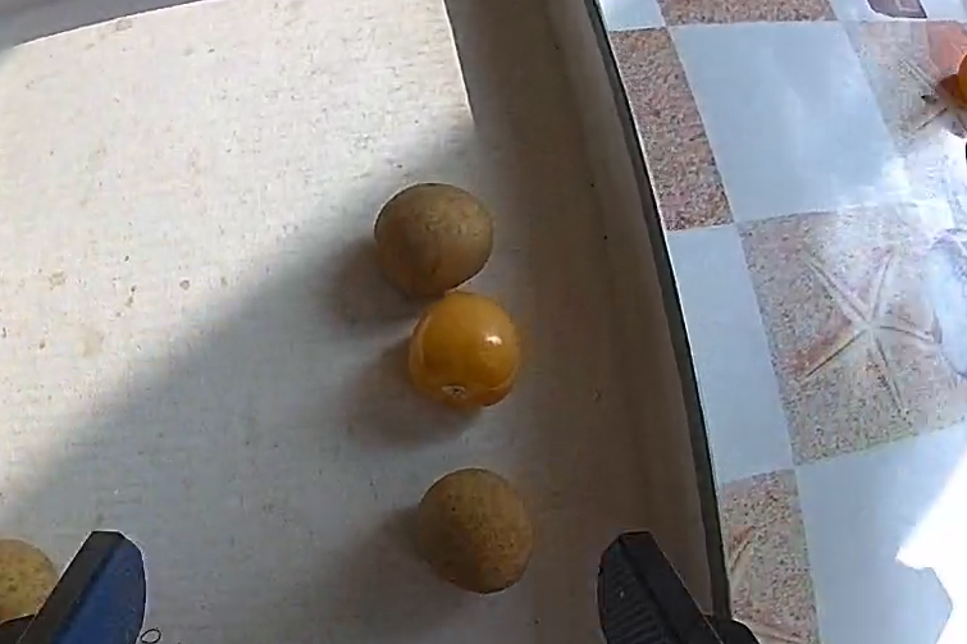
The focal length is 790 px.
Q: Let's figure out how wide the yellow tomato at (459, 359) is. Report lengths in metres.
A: 0.024 metres.
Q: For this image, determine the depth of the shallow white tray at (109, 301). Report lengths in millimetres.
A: 201 millimetres.
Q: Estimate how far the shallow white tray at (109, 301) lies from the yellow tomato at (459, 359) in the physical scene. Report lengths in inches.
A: 3.7 inches.
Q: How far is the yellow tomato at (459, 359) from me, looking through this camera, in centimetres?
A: 16.8 centimetres.
